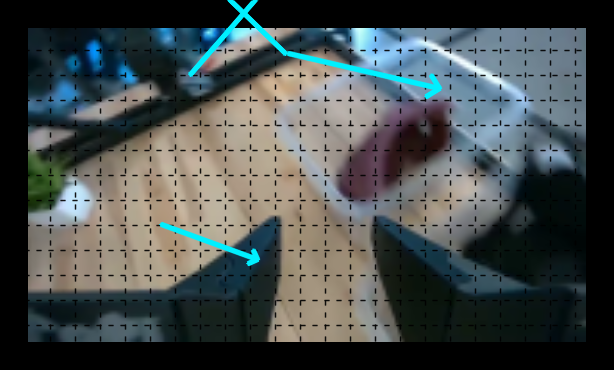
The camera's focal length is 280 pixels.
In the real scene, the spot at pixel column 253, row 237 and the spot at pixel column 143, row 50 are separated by 0.565 m, point to point.
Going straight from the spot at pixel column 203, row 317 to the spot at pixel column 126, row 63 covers 0.608 m.
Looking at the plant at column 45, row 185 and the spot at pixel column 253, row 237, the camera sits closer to the spot at pixel column 253, row 237.
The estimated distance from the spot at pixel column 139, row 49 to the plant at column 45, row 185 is 0.272 m.
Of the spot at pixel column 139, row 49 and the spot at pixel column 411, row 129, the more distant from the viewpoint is the spot at pixel column 139, row 49.
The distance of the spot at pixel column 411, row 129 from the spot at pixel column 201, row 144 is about 0.420 m.
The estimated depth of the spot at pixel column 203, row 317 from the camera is 0.041 m.
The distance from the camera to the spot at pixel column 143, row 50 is 0.505 m.
